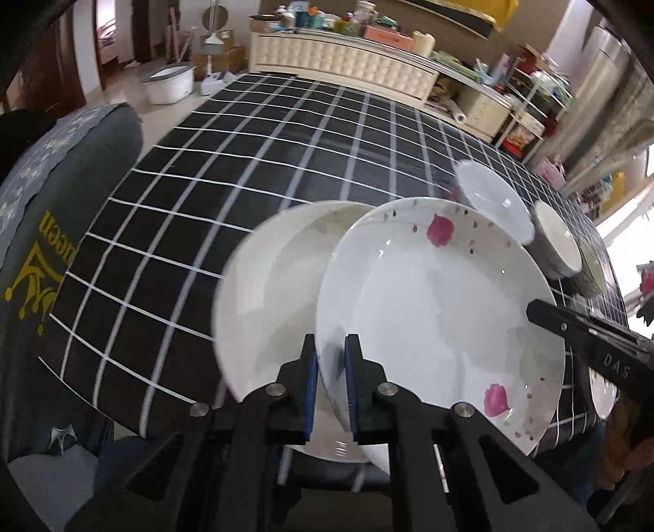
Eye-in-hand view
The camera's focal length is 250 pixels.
The surface at (394, 293) is how far from the camera?
a: 3.3 inches b: 19.6 inches c: 10.9 inches d: 6.0 inches
d: 6.0 inches

Is the surface at (380, 161) set back farther from the camera than the surface at (468, 142)?
a: Yes b: No
b: No

Which of the surface at (209, 208) or the surface at (505, 296) is the shorter distance from the camera?
a: the surface at (209, 208) b: the surface at (505, 296)
b: the surface at (505, 296)

What distance separates the surface at (422, 383) from the camera?
a: 5.2 inches b: 20.8 inches c: 41.7 inches d: 10.4 inches
a: 5.2 inches

Where along the depth axis is the surface at (508, 102), counting from the camera?
a: 59.4 inches b: 27.2 inches c: 87.9 inches d: 40.2 inches
d: 40.2 inches

